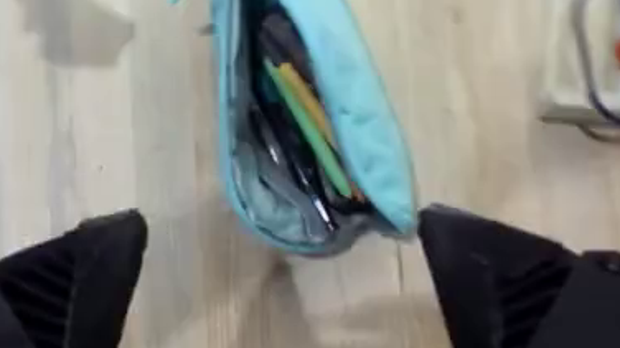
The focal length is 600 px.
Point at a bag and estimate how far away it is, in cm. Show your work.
Position in the image: (355, 124)
Endpoints: (219, 95), (368, 54)
Apparent size = √((368 − 219)² + (95 − 54)²) = 155 px
True size ≈ 9.1 cm
Depth = focal length × true size ÷ apparent size = 600 × 9.1 ÷ 155 = 35.2 cm
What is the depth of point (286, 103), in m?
0.39
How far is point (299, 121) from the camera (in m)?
0.39
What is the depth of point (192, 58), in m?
0.44
